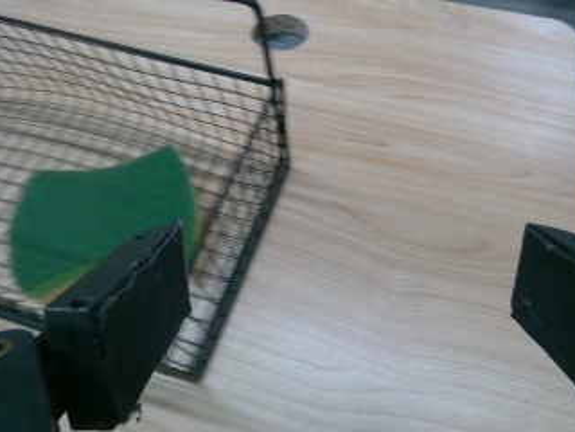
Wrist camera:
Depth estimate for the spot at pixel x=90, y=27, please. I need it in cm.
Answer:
35.6 centimeters.
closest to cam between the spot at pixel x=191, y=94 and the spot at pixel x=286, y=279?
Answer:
The spot at pixel x=286, y=279.
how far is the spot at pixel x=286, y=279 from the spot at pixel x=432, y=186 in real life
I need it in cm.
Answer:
11.3 centimeters.
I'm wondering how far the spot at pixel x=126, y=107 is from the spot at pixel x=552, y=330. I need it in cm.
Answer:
30.4 centimeters.
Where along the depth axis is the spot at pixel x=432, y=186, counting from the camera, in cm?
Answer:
25.0 centimeters.
